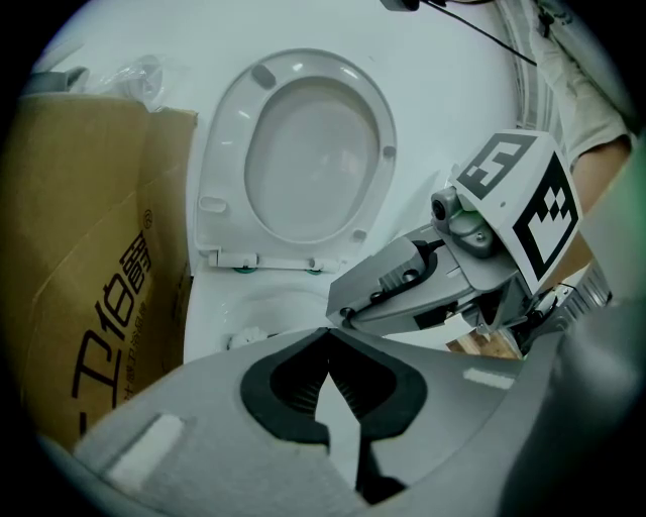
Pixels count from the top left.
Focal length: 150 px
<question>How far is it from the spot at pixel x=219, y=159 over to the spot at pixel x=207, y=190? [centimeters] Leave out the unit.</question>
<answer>4.7</answer>
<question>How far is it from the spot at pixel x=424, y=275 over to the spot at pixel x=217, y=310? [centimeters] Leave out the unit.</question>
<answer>27.8</answer>
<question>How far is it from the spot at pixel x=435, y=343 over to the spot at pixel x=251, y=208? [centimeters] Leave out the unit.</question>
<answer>96.9</answer>
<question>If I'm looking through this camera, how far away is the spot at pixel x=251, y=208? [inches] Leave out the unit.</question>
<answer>8.7</answer>
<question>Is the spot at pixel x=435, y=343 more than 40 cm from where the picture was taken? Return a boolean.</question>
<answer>true</answer>
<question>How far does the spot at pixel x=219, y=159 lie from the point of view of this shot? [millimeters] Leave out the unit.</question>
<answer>163</answer>
